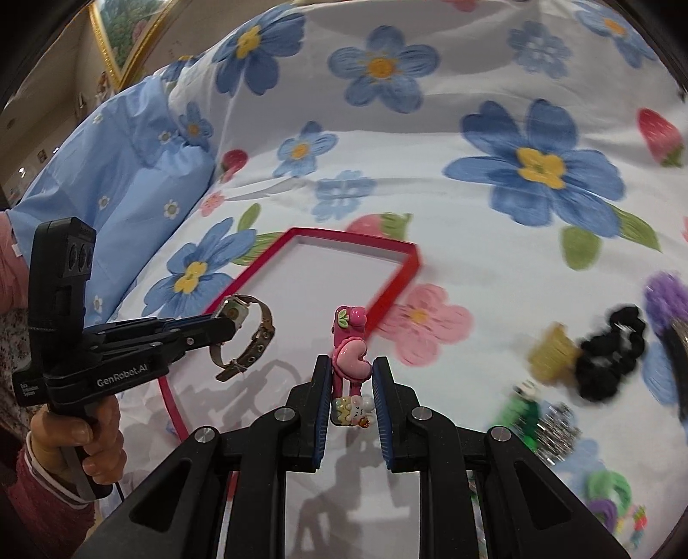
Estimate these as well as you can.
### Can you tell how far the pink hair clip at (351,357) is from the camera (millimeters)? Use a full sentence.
The camera is separated from the pink hair clip at (351,357) by 122 millimeters.

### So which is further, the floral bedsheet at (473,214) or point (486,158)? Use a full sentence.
In this photo, of the floral bedsheet at (473,214) and point (486,158), the more distant one is point (486,158).

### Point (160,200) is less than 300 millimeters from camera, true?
No

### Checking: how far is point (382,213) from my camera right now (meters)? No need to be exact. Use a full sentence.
The z-distance from the camera to point (382,213) is 0.33 meters.

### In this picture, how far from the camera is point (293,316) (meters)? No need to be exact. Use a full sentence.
Point (293,316) lies at roughly 0.28 meters from the camera.

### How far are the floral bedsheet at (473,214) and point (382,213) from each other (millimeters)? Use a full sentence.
distance from the floral bedsheet at (473,214) to point (382,213) is roughly 115 millimeters

